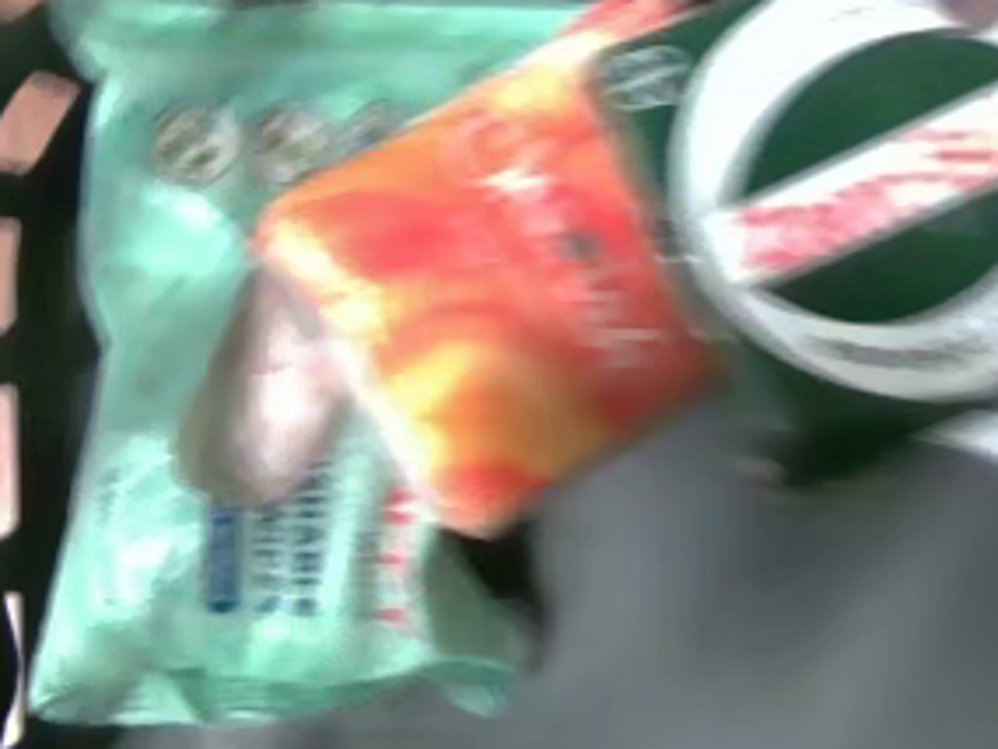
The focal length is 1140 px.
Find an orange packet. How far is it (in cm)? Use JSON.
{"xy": [460, 250], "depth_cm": 15.9}
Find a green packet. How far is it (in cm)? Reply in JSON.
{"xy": [236, 610], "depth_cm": 17.5}
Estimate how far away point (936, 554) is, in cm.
18.3
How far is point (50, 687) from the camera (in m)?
0.183
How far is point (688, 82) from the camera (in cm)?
14.9
